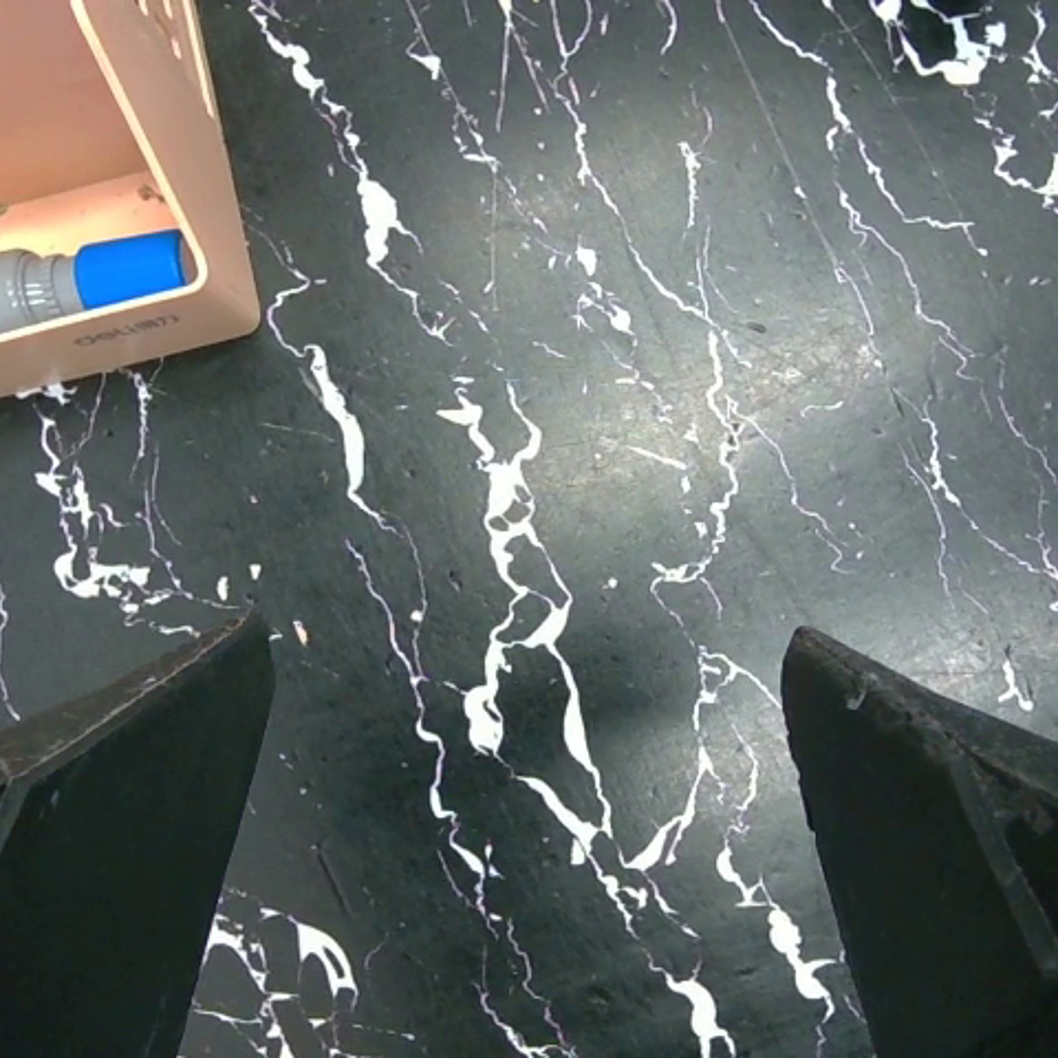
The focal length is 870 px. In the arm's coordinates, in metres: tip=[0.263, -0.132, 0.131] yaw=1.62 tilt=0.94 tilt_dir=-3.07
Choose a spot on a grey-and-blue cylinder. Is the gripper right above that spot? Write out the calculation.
Grey-and-blue cylinder: at (12, 287)
Going straight down, the gripper lands at: (541, 624)
Error right in the picture ≈ -0.151 m
Error up in the picture ≈ 0.097 m
Picture right, in the arm's axes = (cos(yaw), sin(yaw)) = (cos(1.62), sin(1.62)) = (-0.049, 0.999)
Picture up, in the arm's axes = (-sin(yaw), cos(yaw)) = (-0.999, -0.049)
Move = error right × picture right + error up × picture up = -0.151 × (-0.049, 0.999) + 0.097 × (-0.999, -0.049) = (-0.090, -0.156) m
New position = tip + move = (0.263, -0.132) + (-0.090, -0.156) = (0.173, -0.288) m
Length of the move = √((-0.090)² + (-0.156)²) = 0.180 m
Lined up (within 0.02 m)? 0.180 ≥ 0.02, so no
